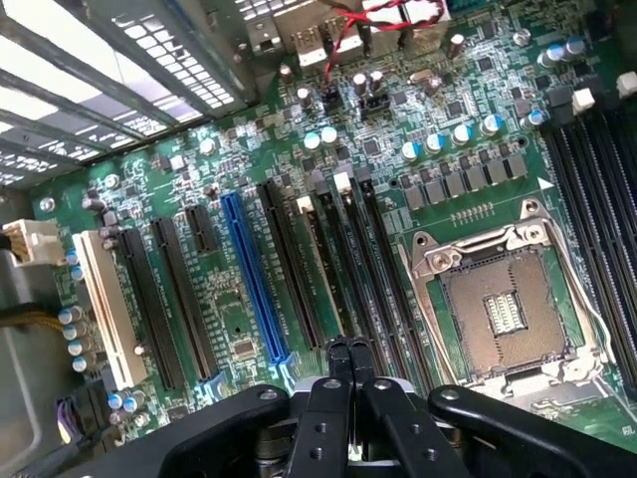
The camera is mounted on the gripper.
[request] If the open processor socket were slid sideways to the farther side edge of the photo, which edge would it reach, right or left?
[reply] Left
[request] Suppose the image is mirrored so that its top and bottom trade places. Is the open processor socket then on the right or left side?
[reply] Right
